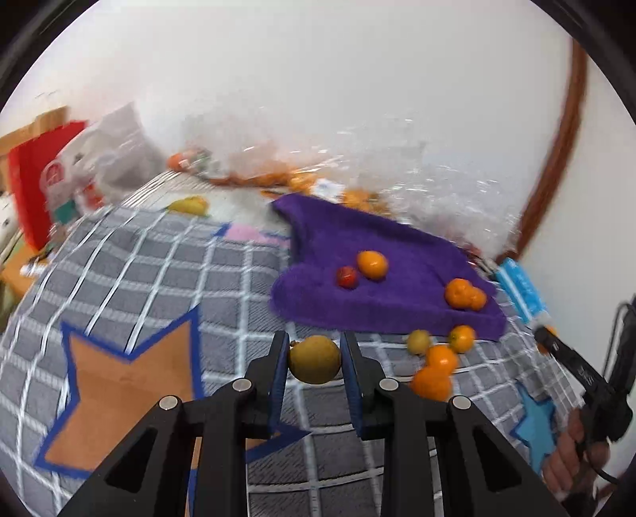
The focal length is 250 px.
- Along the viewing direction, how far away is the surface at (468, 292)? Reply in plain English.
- Somewhere near 11.6 inches.
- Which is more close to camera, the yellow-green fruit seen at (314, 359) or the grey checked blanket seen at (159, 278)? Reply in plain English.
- the yellow-green fruit
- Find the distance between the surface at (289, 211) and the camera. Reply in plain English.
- Roughly 11.7 inches.
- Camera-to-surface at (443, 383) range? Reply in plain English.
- Roughly 6.8 inches.
